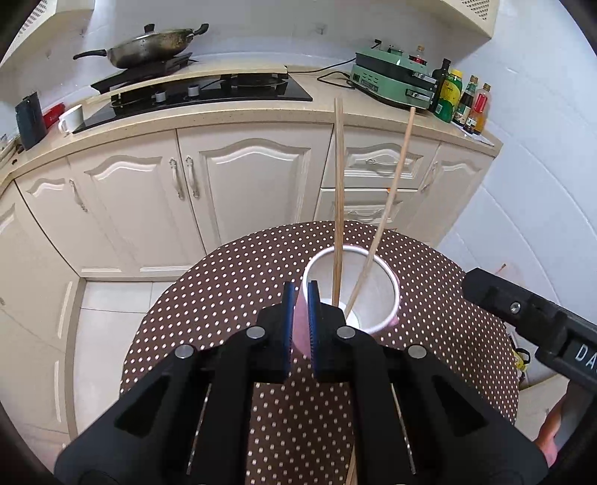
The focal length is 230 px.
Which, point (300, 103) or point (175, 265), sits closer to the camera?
point (300, 103)

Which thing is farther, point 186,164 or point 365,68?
point 365,68

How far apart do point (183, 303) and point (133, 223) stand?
1.933 ft

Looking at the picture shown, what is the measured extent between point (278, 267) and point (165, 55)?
72.3cm

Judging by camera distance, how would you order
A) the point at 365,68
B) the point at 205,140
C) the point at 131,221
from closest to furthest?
the point at 205,140 → the point at 131,221 → the point at 365,68

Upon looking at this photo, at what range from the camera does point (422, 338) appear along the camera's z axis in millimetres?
246

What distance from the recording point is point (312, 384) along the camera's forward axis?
0.667 feet

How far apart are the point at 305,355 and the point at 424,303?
0.600 feet

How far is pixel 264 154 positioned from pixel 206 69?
317 millimetres

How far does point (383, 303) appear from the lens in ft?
0.601

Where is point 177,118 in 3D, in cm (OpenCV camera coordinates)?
(-28.4, -26.2, 43.7)

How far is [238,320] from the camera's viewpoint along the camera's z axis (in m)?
0.244

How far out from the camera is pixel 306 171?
64.7 centimetres

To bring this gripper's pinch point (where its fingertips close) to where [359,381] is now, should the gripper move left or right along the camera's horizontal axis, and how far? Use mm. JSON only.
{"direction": "right", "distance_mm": 17}

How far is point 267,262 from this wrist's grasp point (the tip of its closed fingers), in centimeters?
18.0

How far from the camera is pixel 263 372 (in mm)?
66

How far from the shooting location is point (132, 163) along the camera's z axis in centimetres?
48.9

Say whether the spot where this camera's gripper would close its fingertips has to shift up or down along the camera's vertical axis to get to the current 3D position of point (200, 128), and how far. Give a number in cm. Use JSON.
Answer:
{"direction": "up", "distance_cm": 28.2}

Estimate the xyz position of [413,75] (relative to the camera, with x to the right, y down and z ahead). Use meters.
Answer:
(0.372, -0.507, 0.557)

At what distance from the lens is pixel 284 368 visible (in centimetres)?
6.6

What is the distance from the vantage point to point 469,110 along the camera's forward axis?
0.691 meters

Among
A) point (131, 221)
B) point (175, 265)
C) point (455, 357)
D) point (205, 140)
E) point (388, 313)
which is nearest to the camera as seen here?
point (388, 313)

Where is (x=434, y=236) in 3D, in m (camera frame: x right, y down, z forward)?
(0.733, 0.030, 1.101)

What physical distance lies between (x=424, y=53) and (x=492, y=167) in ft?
2.275

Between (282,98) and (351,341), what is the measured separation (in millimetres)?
607

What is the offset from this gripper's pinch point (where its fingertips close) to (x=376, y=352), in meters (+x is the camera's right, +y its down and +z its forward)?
(0.026, 0.005, -0.065)

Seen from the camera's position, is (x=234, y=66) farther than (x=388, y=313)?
Yes
